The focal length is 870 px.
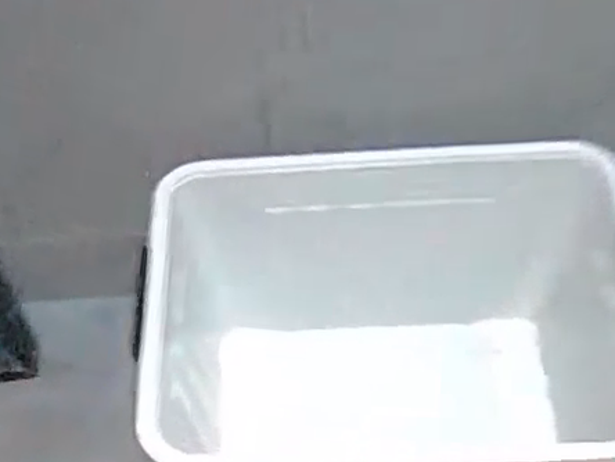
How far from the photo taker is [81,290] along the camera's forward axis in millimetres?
1070

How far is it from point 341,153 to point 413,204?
0.094 metres

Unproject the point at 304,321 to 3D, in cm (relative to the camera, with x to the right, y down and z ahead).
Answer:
(-0.4, 10.3, 99.7)

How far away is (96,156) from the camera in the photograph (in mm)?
928

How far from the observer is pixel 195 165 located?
2.830 ft

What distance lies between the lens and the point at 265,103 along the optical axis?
33.45 inches

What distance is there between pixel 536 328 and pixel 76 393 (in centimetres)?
52.5

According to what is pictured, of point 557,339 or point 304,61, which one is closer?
point 304,61

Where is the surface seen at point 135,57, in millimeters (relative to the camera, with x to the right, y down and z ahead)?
(-162, -162, 819)

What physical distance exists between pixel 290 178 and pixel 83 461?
39.6 cm

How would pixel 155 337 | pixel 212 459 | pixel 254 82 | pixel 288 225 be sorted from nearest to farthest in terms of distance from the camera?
pixel 212 459 < pixel 155 337 < pixel 254 82 < pixel 288 225

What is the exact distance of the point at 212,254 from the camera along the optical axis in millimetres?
934

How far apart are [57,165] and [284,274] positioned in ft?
0.897

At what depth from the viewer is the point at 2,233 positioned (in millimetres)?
1018

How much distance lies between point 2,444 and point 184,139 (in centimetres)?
41.1

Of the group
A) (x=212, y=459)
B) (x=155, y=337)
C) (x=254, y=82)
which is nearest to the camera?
(x=212, y=459)

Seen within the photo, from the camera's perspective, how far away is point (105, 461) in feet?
3.123

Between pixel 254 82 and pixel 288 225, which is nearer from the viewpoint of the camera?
pixel 254 82

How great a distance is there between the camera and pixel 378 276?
0.946 m

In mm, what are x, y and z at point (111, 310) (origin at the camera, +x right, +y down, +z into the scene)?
(-246, 99, 1083)

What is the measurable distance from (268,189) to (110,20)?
222 millimetres

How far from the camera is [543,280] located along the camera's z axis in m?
0.943

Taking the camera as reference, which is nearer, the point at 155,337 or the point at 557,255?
the point at 155,337
